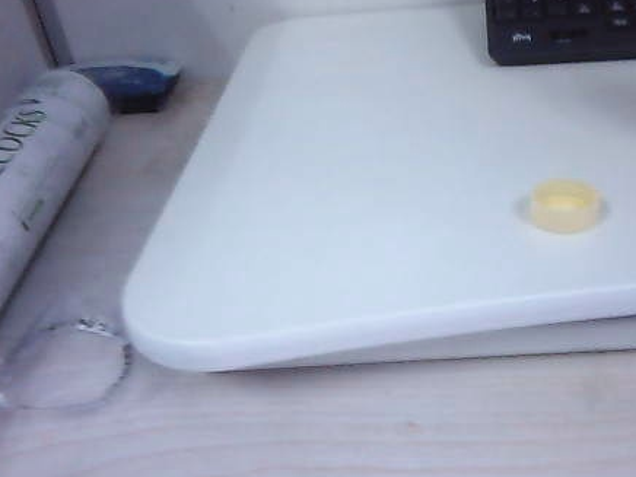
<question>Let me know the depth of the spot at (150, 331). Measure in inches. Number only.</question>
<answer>11.8</answer>
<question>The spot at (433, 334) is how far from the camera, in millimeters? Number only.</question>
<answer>290</answer>
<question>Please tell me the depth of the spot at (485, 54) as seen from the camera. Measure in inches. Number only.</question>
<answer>20.9</answer>
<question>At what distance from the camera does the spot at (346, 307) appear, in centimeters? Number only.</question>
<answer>29.5</answer>
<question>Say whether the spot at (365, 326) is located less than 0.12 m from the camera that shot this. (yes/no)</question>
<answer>No.</answer>
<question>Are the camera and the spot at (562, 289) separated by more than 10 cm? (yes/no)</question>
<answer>Yes.</answer>
